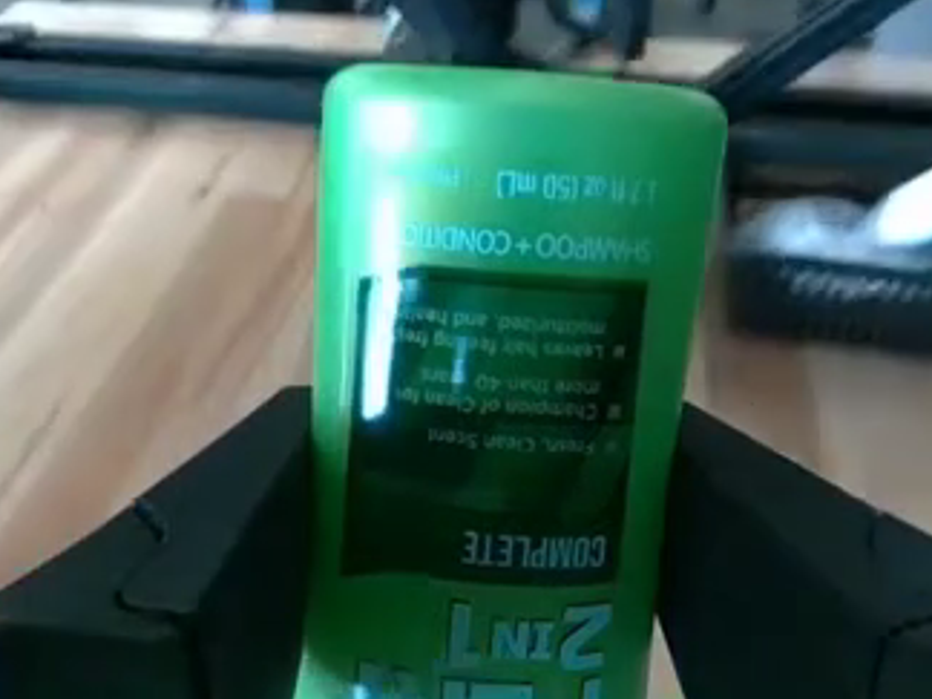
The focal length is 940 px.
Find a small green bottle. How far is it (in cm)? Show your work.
Position in the image: (513, 395)
Edges: (311, 427), (670, 449)
Apparent size = √((670 − 311)² + (449 − 427)²) = 360 px
Physical size ≈ 3.4 cm
Depth = focal length × physical size / apparent size = 940 × 3.4 / 360 = 8.9 cm
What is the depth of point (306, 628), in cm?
9.2
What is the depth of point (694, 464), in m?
0.086
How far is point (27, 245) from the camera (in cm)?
48.9
